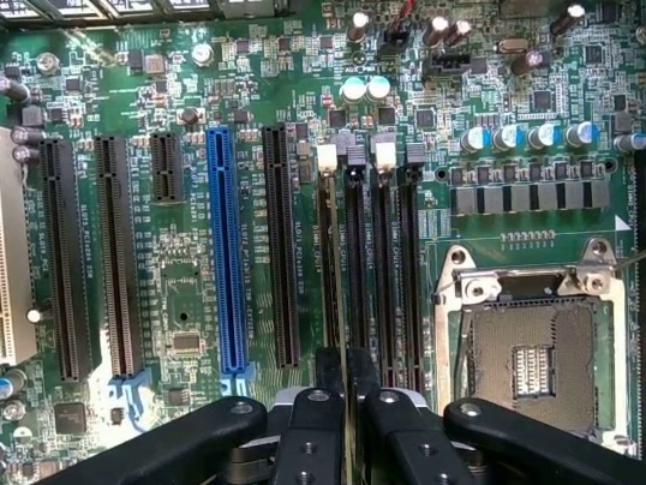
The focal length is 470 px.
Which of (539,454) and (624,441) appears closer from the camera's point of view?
(539,454)

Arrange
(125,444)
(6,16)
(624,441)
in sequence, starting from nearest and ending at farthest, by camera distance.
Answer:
(125,444)
(6,16)
(624,441)

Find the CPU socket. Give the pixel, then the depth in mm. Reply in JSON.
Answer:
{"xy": [528, 355], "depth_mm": 189}

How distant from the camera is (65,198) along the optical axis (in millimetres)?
172

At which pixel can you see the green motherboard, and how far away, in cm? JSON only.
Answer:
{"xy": [180, 303], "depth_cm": 18.2}

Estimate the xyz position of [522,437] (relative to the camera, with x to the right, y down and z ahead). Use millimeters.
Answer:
(39, 38, 93)

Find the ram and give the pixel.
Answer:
(347, 431)

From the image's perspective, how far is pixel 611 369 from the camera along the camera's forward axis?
0.19 meters

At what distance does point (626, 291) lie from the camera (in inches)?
7.55

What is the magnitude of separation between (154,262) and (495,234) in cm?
13.3

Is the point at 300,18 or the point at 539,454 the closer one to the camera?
the point at 539,454

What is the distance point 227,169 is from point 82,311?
0.255 feet

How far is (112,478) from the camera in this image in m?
0.08

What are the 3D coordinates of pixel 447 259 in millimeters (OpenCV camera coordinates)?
(48, 7, 185)

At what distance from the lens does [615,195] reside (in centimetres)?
18.8

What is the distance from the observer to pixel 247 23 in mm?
177

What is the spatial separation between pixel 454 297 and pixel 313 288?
2.15 inches

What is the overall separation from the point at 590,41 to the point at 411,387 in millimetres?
151

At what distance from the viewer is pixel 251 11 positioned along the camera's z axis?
0.17 meters

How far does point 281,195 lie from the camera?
0.580 feet
